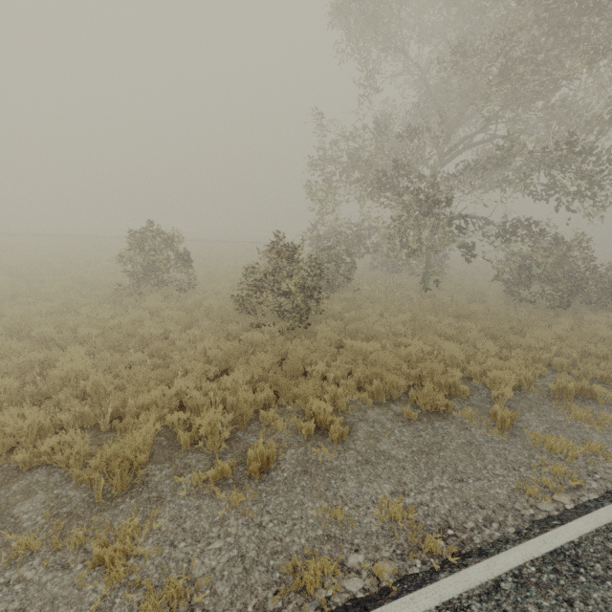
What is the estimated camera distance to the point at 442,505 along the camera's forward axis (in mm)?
4129

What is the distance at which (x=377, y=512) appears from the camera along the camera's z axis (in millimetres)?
3936

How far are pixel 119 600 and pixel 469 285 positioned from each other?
2129 cm

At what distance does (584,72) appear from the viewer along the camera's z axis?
9.44m

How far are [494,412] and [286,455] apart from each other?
166 inches

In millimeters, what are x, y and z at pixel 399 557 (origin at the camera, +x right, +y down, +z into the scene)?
(1046, 2826, 3432)

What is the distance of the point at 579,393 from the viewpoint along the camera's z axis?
7180mm

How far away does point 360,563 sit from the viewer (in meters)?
3.36

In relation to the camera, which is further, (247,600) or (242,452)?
(242,452)

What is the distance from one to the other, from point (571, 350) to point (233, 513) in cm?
1050

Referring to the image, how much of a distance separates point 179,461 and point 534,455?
578cm

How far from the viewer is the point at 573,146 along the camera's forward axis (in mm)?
9102

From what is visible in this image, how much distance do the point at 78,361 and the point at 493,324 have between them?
43.1 ft

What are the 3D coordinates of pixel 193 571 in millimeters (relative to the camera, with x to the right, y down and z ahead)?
(-1177, 2779, 3205)

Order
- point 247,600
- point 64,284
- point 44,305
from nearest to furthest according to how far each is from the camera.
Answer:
point 247,600 → point 44,305 → point 64,284

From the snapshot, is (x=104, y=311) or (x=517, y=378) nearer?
(x=517, y=378)

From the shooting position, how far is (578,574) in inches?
126

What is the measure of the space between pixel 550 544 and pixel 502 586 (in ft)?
3.14

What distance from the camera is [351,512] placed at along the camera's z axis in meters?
3.96

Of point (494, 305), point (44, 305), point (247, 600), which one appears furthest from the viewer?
point (494, 305)

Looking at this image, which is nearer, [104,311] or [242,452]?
[242,452]
